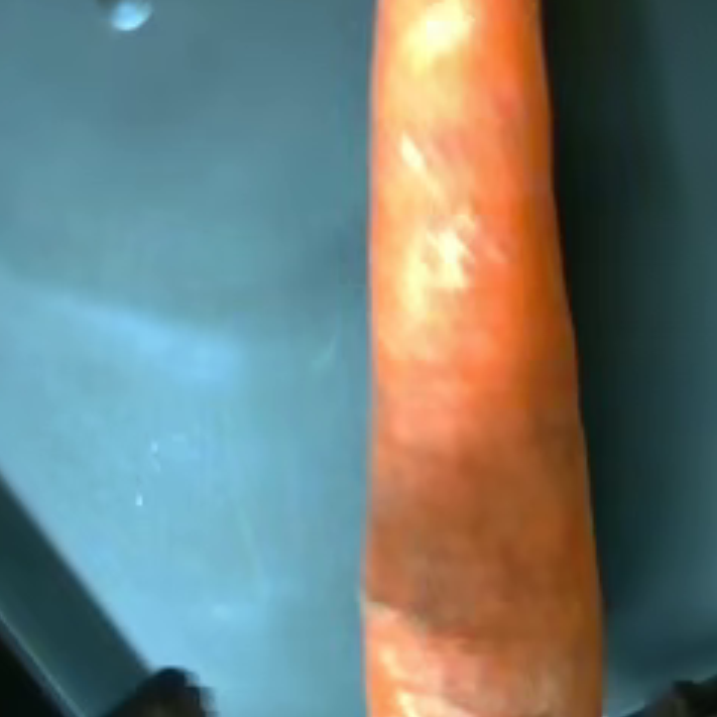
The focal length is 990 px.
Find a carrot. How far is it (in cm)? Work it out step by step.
Position in the image: (482, 588)
Edge pixels: (373, 346), (573, 346)
Size in the image = 573 − 373 = 200 px
Physical size ≈ 2.3 cm
Depth = focal length × physical size / size in the image = 990 × 2.3 / 200 = 11.4 cm
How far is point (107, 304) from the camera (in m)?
0.146
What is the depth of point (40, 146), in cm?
14.1
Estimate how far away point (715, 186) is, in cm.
12.4
